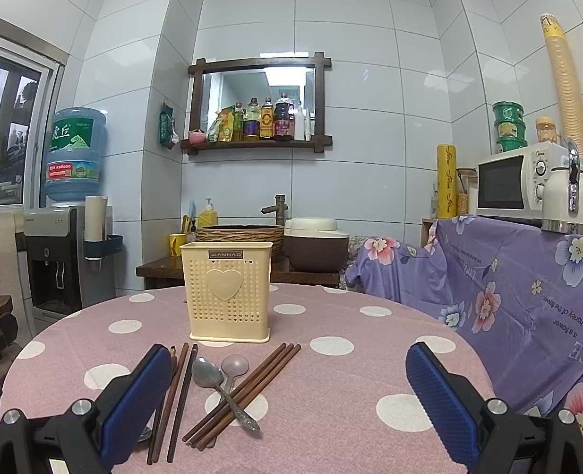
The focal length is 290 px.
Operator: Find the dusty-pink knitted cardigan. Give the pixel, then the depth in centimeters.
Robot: The camera can't see the dusty-pink knitted cardigan from here.
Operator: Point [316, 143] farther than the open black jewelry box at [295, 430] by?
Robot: I can't find the open black jewelry box in this picture.
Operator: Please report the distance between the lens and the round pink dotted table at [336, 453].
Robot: 20.0 centimeters
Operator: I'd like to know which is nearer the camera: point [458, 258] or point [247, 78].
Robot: point [458, 258]
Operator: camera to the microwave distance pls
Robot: 73.8 centimeters
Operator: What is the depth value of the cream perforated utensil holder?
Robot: 43.4 centimeters
